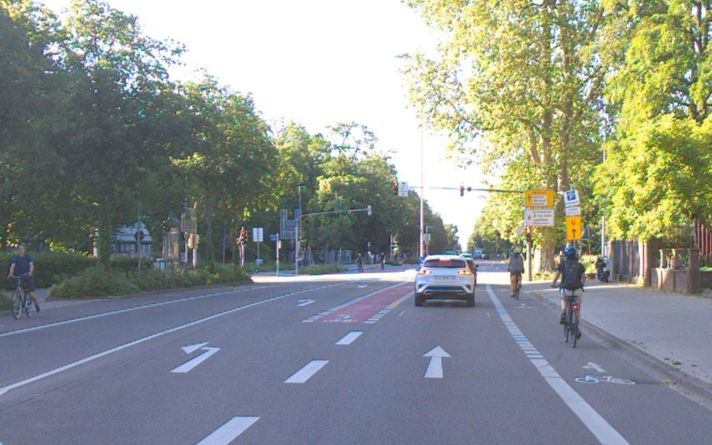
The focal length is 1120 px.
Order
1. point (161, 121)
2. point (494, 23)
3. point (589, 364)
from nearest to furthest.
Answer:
point (589, 364) → point (161, 121) → point (494, 23)

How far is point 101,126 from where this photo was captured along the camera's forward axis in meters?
41.9

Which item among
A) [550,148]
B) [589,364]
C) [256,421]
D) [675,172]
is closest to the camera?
[256,421]

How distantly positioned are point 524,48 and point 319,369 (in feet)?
155

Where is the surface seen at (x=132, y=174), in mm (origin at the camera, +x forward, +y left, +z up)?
(43960, 8573, 1768)

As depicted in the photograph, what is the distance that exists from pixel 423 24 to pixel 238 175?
58.9ft

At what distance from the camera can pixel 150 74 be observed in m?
43.5

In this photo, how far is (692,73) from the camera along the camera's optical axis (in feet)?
163

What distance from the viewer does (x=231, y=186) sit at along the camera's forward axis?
61.1 meters

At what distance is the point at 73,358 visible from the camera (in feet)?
55.8

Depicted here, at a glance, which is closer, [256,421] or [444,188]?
[256,421]

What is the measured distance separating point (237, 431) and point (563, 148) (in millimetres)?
62790

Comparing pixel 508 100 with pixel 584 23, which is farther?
pixel 584 23

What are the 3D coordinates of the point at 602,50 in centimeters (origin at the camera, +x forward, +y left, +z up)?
(5639, -1251, 835)

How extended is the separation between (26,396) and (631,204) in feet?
113

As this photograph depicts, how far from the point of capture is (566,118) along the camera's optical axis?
7036 centimetres

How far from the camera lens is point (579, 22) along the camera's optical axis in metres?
63.9

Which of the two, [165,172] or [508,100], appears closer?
[165,172]

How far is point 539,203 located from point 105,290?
3281cm

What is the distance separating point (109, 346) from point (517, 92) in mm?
49233

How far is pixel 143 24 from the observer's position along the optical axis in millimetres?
46474

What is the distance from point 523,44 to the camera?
198 feet

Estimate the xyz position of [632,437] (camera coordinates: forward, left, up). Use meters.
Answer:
(9.80, -2.47, -1.83)
